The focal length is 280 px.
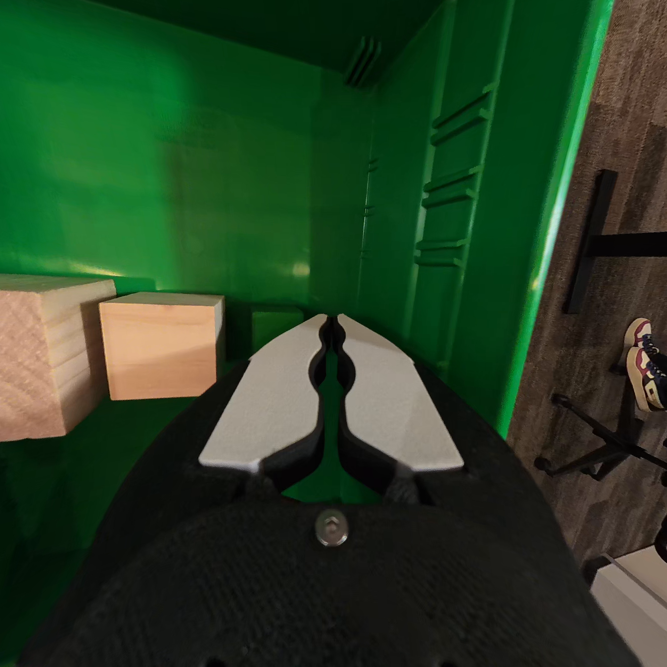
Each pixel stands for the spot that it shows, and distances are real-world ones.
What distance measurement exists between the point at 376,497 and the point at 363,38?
0.716ft

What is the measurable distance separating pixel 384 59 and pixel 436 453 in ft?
0.554

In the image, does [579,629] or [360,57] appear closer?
[579,629]

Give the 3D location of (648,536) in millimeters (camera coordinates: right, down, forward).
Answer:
(2427, 1561, 2155)

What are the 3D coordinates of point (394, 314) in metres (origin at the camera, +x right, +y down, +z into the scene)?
(0.030, -0.009, 0.140)

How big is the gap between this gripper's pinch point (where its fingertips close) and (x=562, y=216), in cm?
138.9

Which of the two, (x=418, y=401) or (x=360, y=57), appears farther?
(x=360, y=57)

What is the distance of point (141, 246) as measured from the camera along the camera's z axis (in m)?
0.133

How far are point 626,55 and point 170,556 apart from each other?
1.758 metres

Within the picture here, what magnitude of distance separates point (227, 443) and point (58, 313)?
0.078 metres

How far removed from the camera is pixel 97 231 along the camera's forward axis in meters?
0.126

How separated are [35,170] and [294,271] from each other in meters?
0.113

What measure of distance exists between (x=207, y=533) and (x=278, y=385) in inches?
1.67

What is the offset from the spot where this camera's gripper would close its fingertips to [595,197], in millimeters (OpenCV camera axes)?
(1039, -530, 962)

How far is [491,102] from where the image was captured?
3.50 inches

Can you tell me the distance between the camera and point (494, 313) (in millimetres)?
91

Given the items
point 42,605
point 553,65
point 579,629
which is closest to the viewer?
point 579,629

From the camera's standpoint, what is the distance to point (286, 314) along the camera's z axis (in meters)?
0.138

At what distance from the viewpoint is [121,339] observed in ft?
0.346

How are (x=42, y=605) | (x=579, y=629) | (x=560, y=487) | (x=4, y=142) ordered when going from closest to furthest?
(x=579, y=629) < (x=4, y=142) < (x=42, y=605) < (x=560, y=487)

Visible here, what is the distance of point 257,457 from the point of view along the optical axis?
2.59 inches

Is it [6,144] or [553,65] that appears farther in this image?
[6,144]

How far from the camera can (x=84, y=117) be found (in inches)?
4.55

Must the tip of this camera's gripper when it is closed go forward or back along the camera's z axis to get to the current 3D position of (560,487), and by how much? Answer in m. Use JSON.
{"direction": "forward", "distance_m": 1.463}

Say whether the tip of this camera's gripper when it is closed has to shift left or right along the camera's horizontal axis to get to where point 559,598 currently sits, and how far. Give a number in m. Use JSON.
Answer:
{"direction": "right", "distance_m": 0.037}

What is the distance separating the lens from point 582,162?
1061mm

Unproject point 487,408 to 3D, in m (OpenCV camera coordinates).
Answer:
(0.053, 0.025, 0.095)
